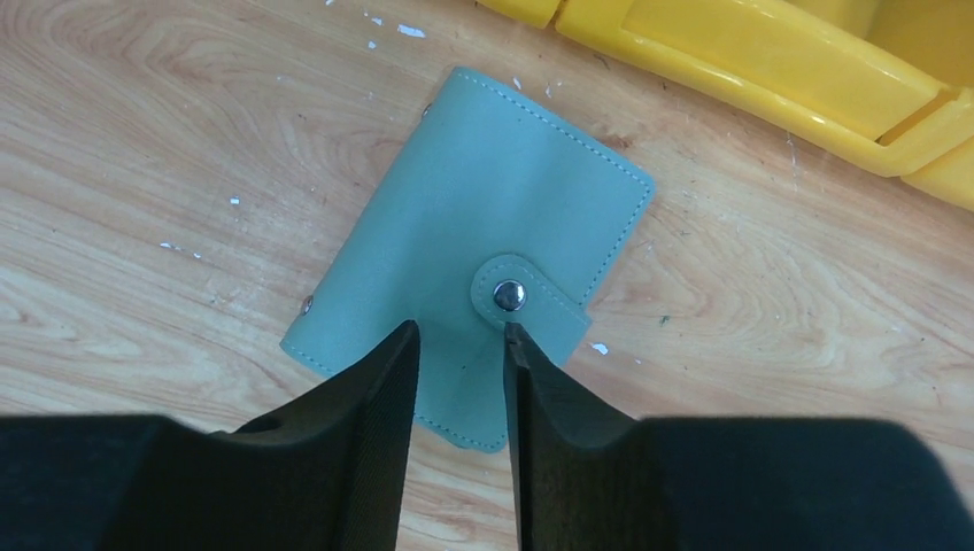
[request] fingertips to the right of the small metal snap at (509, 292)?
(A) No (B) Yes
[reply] (A) No
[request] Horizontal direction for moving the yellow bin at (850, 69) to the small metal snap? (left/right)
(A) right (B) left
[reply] (B) left
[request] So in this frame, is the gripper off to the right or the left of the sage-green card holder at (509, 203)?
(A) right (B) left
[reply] (B) left
